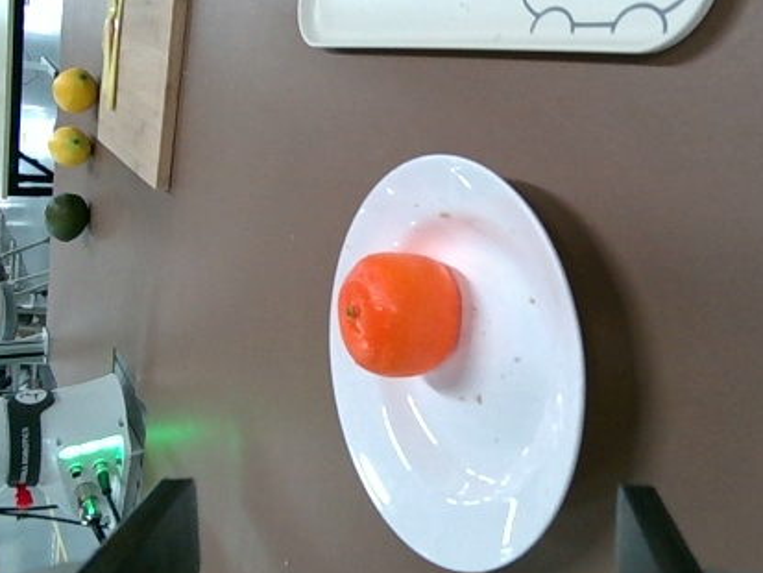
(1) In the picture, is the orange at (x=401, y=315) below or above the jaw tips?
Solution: The orange at (x=401, y=315) appears above the jaw tips in the picture.
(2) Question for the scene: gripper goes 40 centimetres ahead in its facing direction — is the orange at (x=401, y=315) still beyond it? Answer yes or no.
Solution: no
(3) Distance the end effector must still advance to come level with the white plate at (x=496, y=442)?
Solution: Approx. 22.7 centimetres.
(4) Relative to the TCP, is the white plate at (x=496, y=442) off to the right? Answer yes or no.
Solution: yes
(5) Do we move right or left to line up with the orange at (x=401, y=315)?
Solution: Left, no doubt.
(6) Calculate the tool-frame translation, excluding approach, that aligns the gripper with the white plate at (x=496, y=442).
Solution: Shift 3.2 centimetres right and 8.0 centimetres down.
